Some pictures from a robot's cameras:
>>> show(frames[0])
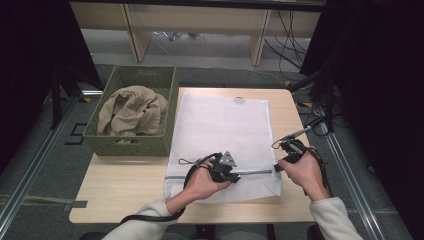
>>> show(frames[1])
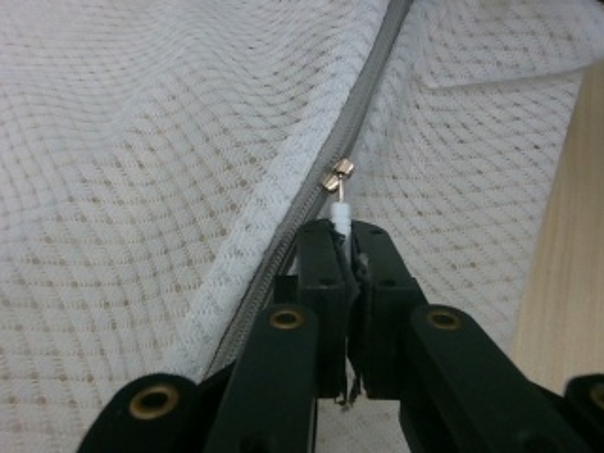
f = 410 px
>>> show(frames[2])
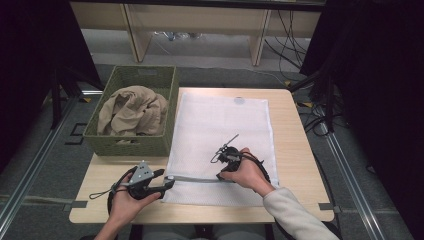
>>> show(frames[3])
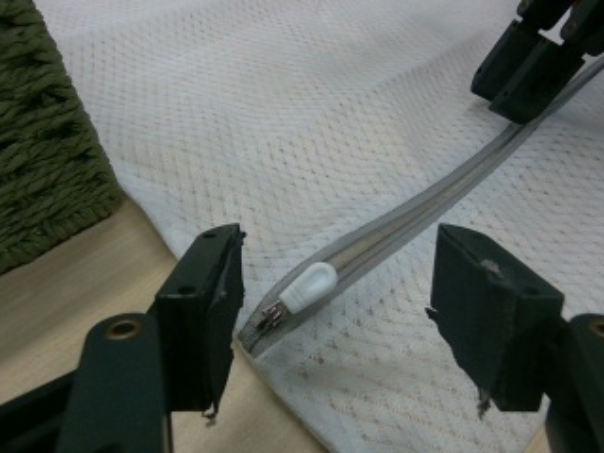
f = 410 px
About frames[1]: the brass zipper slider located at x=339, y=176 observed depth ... 12.5 cm
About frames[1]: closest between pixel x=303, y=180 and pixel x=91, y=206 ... Pixel x=303, y=180
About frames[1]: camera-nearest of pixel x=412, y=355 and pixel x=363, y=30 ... Pixel x=412, y=355
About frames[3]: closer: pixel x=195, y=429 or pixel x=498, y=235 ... Pixel x=195, y=429
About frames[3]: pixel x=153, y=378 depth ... 5.6 cm
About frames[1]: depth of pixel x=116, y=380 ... 12.2 cm
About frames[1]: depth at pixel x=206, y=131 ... 16.0 cm
